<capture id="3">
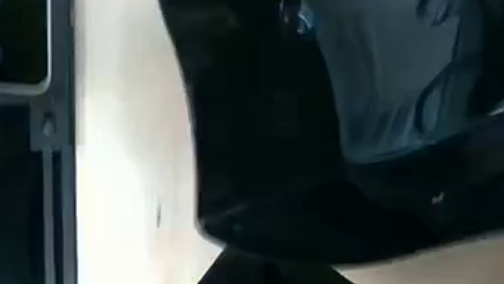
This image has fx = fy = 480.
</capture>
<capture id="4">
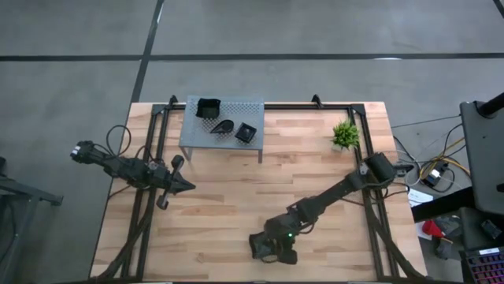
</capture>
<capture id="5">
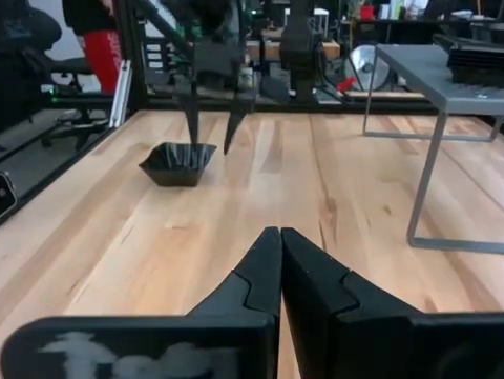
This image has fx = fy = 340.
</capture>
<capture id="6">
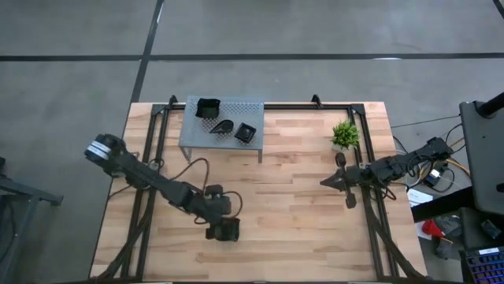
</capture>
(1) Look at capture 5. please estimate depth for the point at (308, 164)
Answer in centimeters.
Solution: I'd estimate 52 centimetres.
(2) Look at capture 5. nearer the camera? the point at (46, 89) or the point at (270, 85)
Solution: The point at (270, 85) is closer to the camera.
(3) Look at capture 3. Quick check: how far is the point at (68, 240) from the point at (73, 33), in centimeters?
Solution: Straight line: 8 centimetres.
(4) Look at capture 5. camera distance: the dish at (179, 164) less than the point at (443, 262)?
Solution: Nope
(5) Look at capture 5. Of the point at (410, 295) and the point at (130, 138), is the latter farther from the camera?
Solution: Yep
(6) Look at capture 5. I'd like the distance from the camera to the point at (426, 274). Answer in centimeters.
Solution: I'd estimate 33 centimetres.
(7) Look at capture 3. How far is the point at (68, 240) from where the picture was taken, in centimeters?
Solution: Around 17 centimetres.
